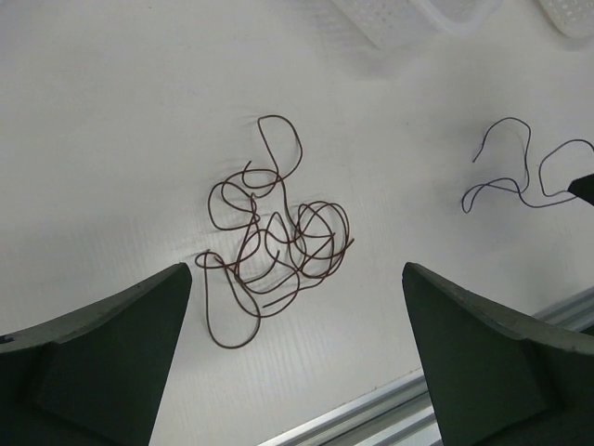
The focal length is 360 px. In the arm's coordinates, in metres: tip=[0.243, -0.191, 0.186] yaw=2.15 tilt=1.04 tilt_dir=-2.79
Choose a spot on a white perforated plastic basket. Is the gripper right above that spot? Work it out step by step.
White perforated plastic basket: at (391, 22)
Going straight down, the gripper lands at: (211, 272)
Gap right in the picture ~ 0.148 m
Gap up in the picture ~ 0.228 m
Picture right, in the arm's axes = (cos(yaw), sin(yaw)) = (cos(2.15), sin(2.15)) = (-0.547, 0.837)
Picture up, in the arm's axes = (-sin(yaw), cos(yaw)) = (-0.837, -0.547)
Move = gap right * picture right + gap up * picture up = 0.148 * (-0.547, 0.837) + 0.228 * (-0.837, -0.547) = (-0.272, -0.001) m
Goal = tip + move = (0.243, -0.191) + (-0.272, -0.001) = (-0.029, -0.192) m
Distance to move = sqrt((-0.272)**2 + (-0.001)**2) = 0.272 m
Lined up (within 0.02 m)? 0.272 >= 0.02, so no
